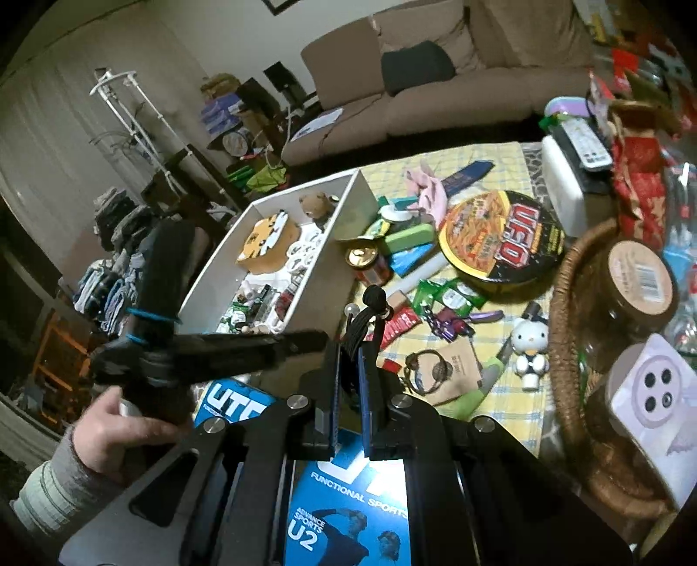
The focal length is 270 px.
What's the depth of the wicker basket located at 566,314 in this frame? Approx. 7.1 in
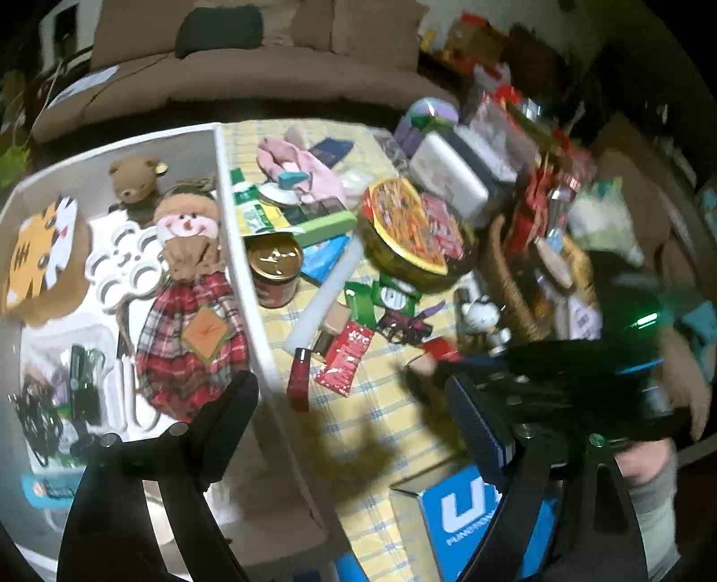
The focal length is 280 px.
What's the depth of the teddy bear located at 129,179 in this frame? Approx. 7.7 in
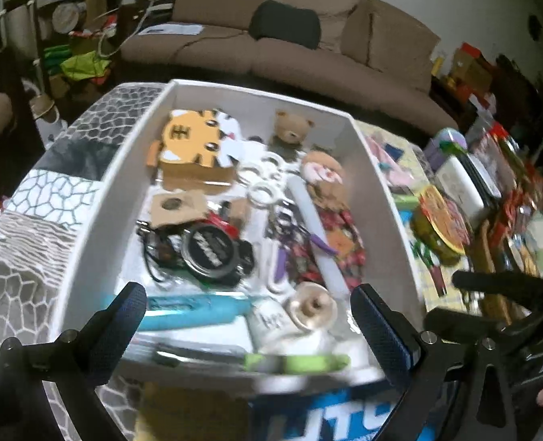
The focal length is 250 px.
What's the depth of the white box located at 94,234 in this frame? Approx. 6.6 in
